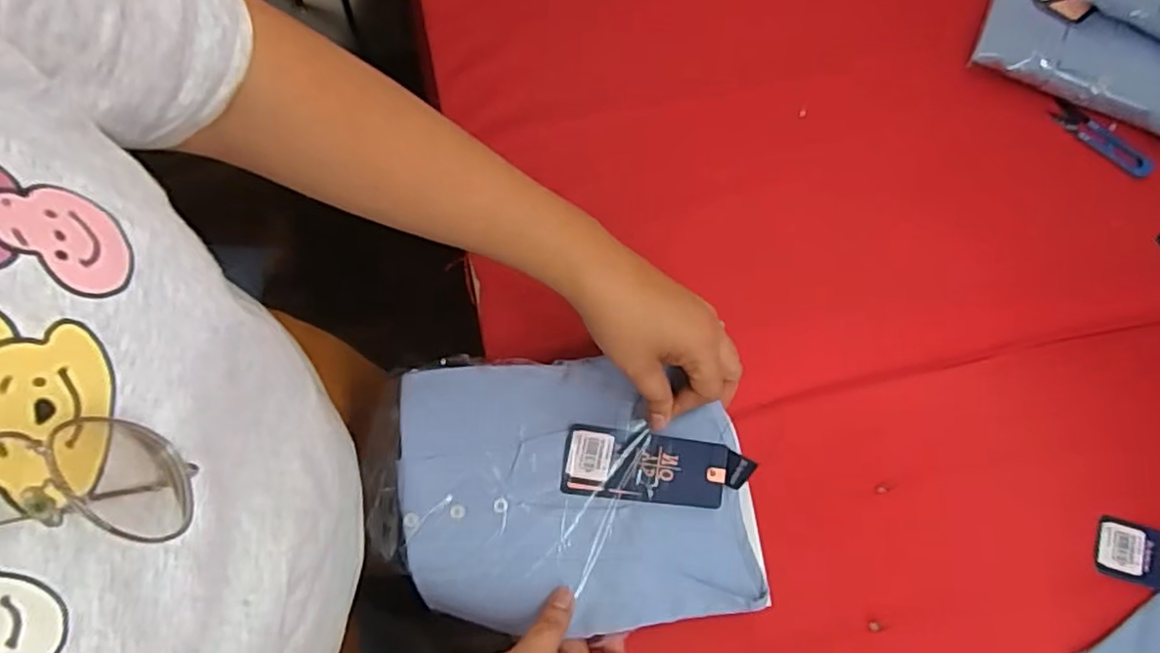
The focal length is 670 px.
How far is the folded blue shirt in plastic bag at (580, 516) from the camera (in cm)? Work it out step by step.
Opposite edges: (367, 496), (752, 496)
Physical size ≈ 28.5 cm
Size in pixels = 752 - 367 = 385 px
Depth = focal length * physical size / size in pixels = 670 * 28.5 / 385 = 49.6 cm
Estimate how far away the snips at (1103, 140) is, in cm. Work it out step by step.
Opposite edges: (1055, 106), (1152, 173)
Physical size ≈ 10.9 cm
Size in pixels = sqrt((1152 - 1055)^2 + (173 - 106)^2) = 118 px
Depth = focal length * physical size / size in pixels = 670 * 10.9 / 118 = 61.9 cm
